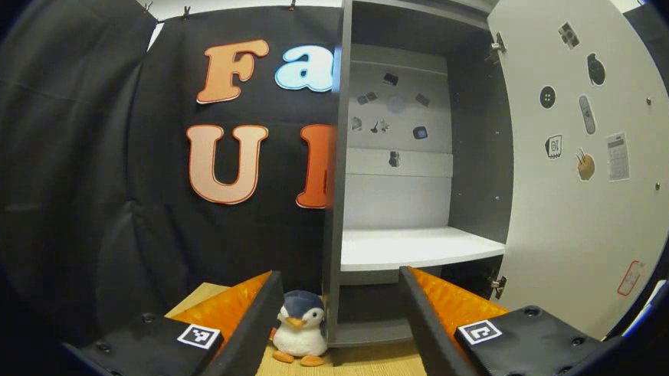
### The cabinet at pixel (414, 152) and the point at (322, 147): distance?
I get 31.8 cm.

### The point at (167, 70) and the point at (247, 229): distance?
I get 78.5 cm.

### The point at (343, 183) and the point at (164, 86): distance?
I get 88.0 cm.

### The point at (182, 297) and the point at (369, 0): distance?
I get 125.0 cm.

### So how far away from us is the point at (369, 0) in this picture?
Estimated at 33.4 cm.

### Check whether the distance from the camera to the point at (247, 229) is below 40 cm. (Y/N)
N

